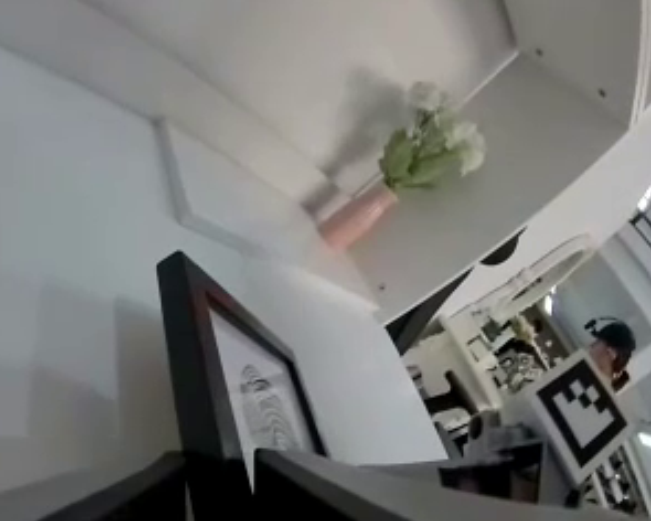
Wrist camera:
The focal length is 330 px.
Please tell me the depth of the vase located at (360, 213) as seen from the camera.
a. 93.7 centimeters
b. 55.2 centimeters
b
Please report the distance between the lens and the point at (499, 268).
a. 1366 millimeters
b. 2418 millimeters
a
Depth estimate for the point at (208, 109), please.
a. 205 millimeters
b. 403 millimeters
b
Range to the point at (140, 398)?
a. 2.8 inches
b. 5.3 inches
b
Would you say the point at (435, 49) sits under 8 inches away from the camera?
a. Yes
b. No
b
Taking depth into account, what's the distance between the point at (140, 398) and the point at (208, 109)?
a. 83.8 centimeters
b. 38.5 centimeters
b
